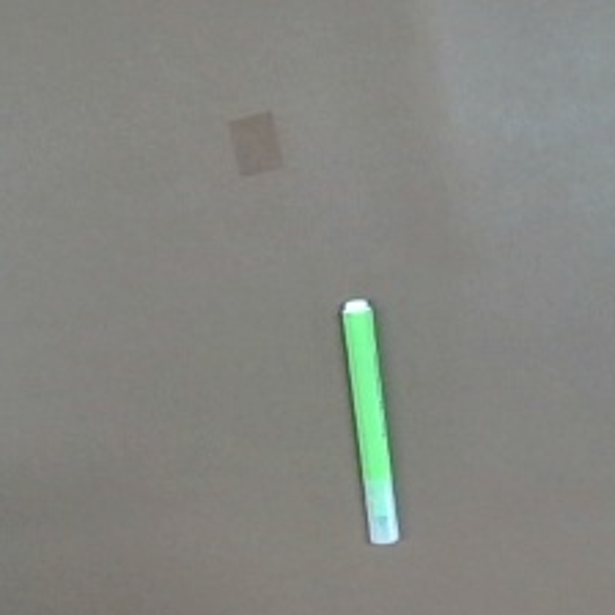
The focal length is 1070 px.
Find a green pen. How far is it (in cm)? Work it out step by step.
Location: (366, 421)
Opposite edges: (356, 300), (384, 542)
Apparent size = √((384 − 356)² + (542 − 300)²) = 244 px
True size ≈ 13.4 cm
Depth = focal length × true size ÷ apparent size = 1070 × 13.4 ÷ 244 = 58.8 cm
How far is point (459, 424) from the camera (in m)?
0.583
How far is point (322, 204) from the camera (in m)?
0.566
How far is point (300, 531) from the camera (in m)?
0.590
